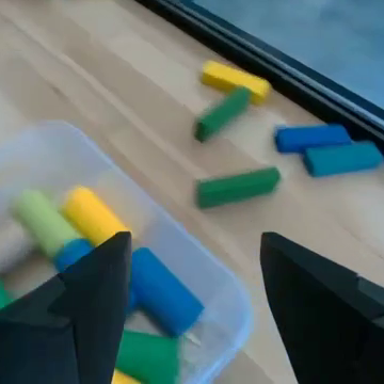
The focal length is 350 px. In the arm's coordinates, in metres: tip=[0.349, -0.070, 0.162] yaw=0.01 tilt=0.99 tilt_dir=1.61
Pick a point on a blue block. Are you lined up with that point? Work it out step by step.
Blue block: pixel (164, 295)
Going straight down, the gripper lands at: (191, 357)
Gap right in the picture ≈ -0.018 m
Gap up in the picture ≈ 0.034 m
Picture right, in the arm's axes = (cos(yaw), sin(yaw)) = (cos(0.01), sin(0.01)) = (1.000, 0.010)
Picture up, in the arm's axes = (-sin(yaw), cos(yaw)) = (-0.010, 1.000)
Move = gap right × picture right + gap up × picture up = -0.018 × (1.000, 0.010) + 0.034 × (-0.010, 1.000) = (-0.018, 0.034) m
New position = tip + move = (0.349, -0.070) + (-0.018, 0.034) = (0.331, -0.036) m
Length of the move = √((-0.018)² + 0.034²) = 0.038 m
Lined up (within 0.02 m)? 0.038 ≥ 0.02, so no
